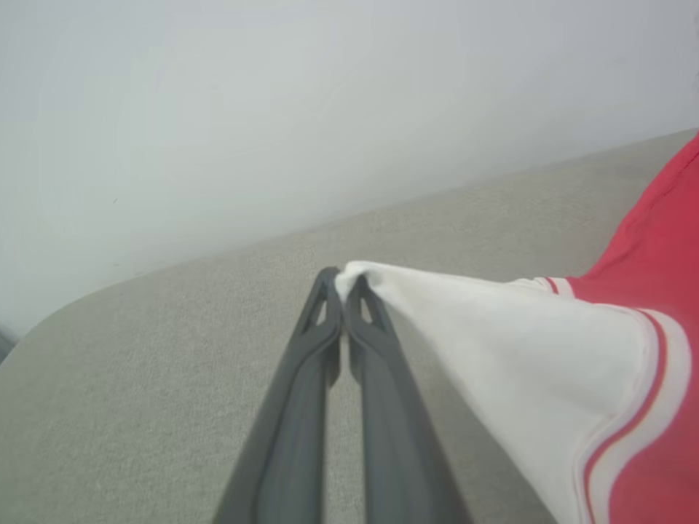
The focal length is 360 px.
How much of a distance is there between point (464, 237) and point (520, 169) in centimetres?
37.6

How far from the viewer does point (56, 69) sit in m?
0.45

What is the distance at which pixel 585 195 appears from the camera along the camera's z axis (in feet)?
1.25

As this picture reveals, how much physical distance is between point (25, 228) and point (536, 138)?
87.0 centimetres

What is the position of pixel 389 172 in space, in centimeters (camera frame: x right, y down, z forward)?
(7.0, -15.6, 60.6)

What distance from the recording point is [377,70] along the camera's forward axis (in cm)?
51.2

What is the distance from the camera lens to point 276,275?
38.6 cm

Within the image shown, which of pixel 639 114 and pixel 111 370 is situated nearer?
pixel 111 370

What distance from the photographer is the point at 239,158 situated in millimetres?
555

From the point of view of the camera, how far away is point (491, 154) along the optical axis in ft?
2.02

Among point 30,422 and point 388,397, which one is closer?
point 388,397

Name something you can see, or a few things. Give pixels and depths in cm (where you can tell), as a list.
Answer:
- pale wall (262, 108): 51.9 cm
- white sleeve (502, 343)

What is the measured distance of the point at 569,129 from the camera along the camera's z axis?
2.011 feet

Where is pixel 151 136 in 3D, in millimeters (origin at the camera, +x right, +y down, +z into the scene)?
(-289, -184, 519)

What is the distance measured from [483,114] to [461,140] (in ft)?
0.17

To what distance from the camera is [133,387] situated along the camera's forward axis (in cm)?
30.3

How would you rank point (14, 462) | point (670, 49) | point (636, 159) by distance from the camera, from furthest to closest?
point (670, 49)
point (636, 159)
point (14, 462)

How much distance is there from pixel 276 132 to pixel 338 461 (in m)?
0.47
